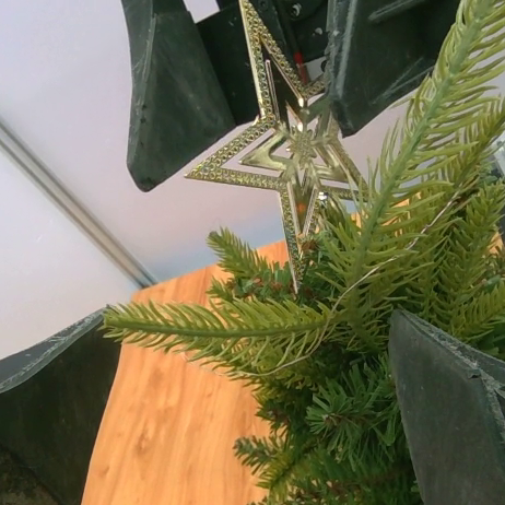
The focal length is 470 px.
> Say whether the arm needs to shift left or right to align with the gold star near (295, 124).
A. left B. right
B. right
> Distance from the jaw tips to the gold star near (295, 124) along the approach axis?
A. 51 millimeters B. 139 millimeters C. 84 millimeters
A. 51 millimeters
